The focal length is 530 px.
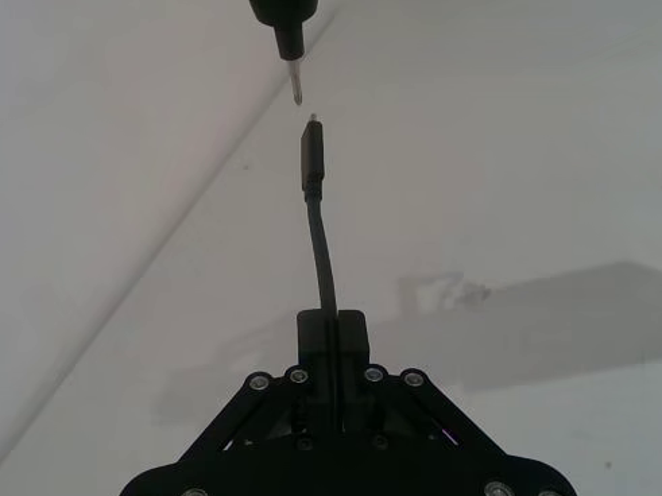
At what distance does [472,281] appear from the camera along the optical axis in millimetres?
355

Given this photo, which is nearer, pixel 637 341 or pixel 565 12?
pixel 637 341

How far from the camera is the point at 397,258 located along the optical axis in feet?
1.274

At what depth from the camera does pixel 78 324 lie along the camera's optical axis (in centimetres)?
44.6

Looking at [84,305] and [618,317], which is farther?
[84,305]

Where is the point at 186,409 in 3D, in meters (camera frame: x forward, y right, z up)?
(0.346, -0.096, -0.107)

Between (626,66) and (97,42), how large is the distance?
48.0 cm

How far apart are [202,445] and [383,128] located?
440 millimetres

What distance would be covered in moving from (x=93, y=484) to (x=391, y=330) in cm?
21.4

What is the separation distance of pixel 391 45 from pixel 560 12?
0.194 meters

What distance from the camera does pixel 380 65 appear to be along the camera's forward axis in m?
0.630

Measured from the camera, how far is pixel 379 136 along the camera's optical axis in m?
0.513

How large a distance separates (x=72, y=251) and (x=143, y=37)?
21.5cm

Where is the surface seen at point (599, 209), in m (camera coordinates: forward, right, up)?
(0.375, 0.187, 0.027)

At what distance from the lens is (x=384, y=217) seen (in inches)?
16.73

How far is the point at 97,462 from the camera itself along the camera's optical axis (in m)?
0.338

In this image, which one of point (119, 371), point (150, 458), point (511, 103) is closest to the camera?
point (150, 458)

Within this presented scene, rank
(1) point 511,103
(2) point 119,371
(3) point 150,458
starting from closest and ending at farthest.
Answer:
(3) point 150,458
(2) point 119,371
(1) point 511,103

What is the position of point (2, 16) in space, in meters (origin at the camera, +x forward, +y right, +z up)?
(0.392, -0.249, 0.175)

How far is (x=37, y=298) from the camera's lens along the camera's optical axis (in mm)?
415

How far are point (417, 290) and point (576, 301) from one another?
97 mm

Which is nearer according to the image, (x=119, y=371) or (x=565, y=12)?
(x=119, y=371)

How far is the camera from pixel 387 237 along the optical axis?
0.407 m
